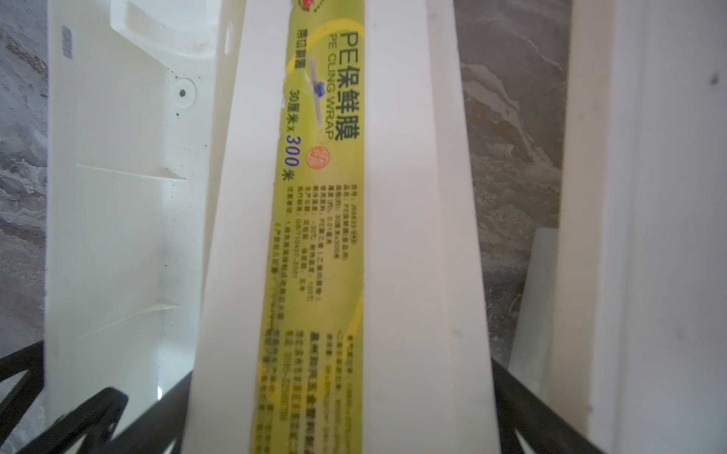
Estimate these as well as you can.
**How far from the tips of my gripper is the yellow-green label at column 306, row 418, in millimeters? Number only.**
33

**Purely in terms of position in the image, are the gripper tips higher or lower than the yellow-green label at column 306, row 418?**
higher

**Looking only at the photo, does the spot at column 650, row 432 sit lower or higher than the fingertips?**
lower

